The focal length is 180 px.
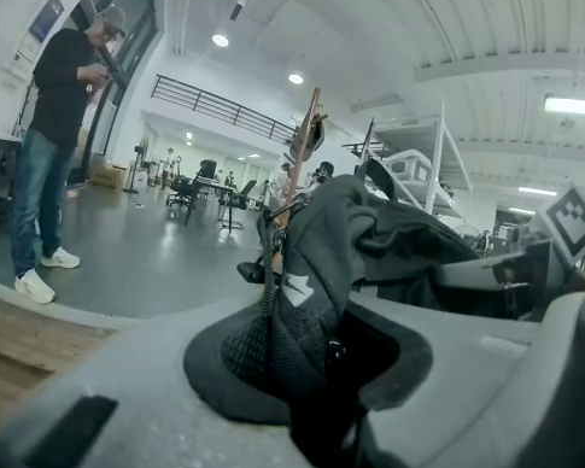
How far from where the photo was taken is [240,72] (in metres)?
4.81

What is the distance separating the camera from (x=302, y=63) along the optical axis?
422.3 cm

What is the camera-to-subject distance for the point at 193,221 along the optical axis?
10.631 ft

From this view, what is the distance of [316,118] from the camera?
0.76m

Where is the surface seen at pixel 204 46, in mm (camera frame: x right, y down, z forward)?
(-3016, -5810, 3626)

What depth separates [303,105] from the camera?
6.60 meters

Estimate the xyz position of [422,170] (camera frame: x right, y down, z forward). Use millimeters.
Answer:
(939, -427, 1063)

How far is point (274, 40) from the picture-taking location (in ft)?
11.19

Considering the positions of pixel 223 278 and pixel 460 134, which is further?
pixel 460 134

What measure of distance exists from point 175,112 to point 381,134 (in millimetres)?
6274

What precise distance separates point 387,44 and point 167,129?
633.0cm

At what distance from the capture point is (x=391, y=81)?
1.49 metres

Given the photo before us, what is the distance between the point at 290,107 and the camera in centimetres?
628.9

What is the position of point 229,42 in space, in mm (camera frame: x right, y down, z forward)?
(-2106, -5754, 3583)

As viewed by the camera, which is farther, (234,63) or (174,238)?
(234,63)

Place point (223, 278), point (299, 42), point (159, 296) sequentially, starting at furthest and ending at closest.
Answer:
1. point (299, 42)
2. point (223, 278)
3. point (159, 296)

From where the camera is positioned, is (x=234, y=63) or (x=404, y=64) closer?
(x=404, y=64)

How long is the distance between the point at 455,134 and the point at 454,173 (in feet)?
5.13

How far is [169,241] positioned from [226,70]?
618.3 centimetres

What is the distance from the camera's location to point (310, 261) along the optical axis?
10.2 cm

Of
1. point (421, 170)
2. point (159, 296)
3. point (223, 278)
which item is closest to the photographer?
point (421, 170)

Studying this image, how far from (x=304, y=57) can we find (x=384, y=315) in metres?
6.64

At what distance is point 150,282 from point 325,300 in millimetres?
1863
